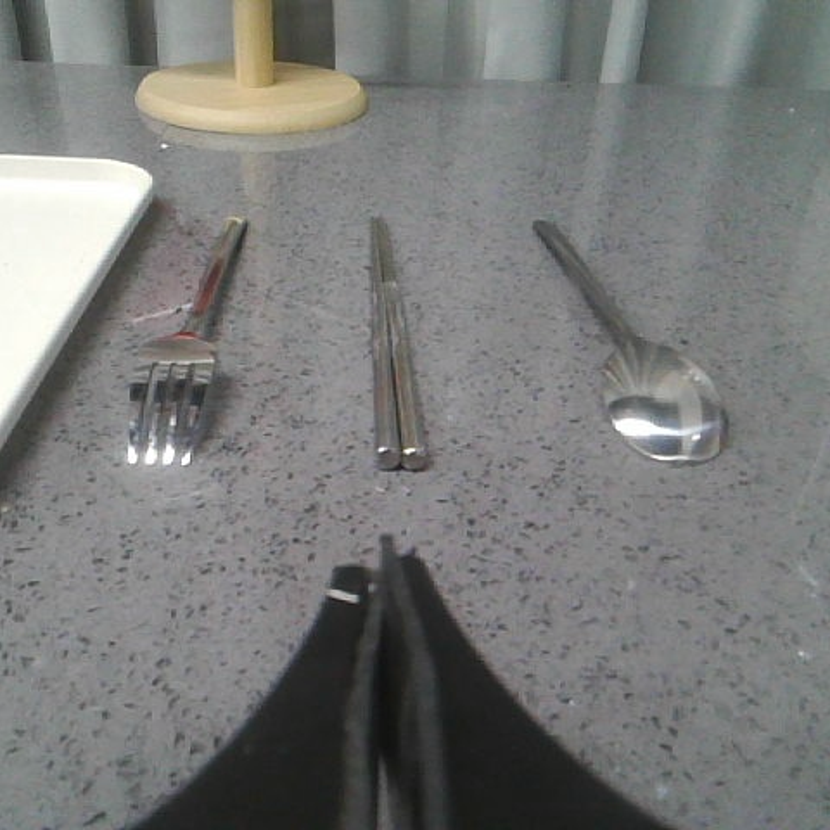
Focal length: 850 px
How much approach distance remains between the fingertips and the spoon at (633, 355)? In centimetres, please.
18.2
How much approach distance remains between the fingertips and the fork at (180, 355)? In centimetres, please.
14.9
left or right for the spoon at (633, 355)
right
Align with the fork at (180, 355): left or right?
left
